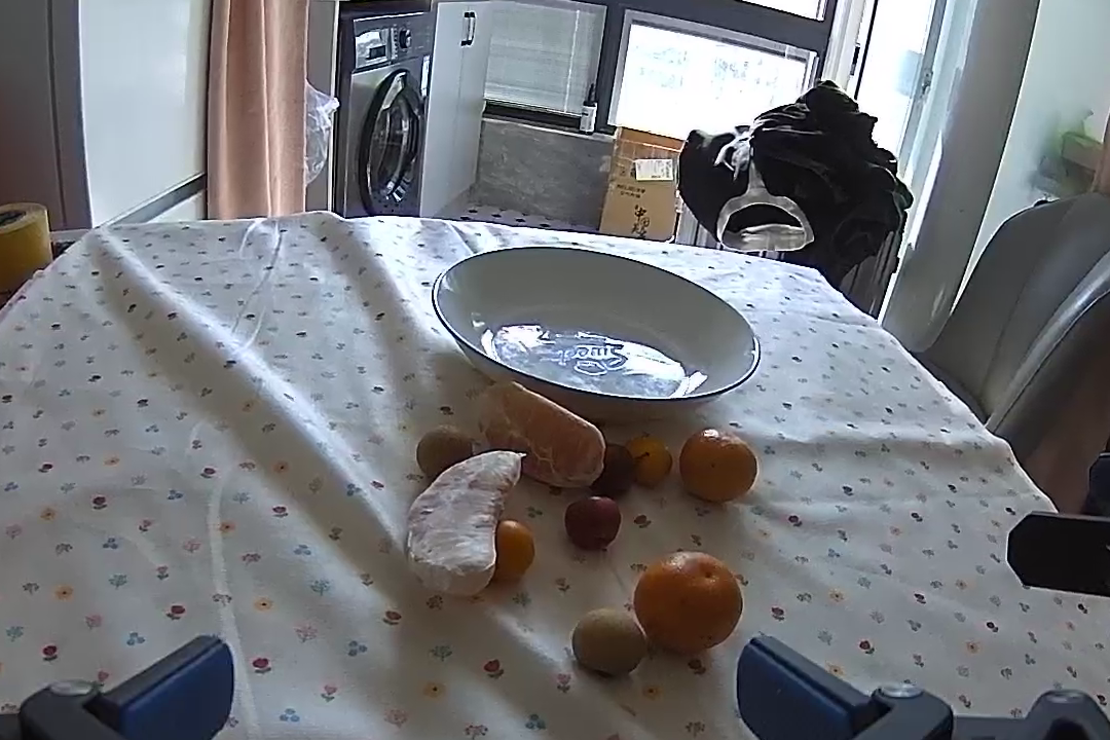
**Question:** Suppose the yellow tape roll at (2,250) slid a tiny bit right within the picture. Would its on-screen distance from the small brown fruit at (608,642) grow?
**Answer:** no

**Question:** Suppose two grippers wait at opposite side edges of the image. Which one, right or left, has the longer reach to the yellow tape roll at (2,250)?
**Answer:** right

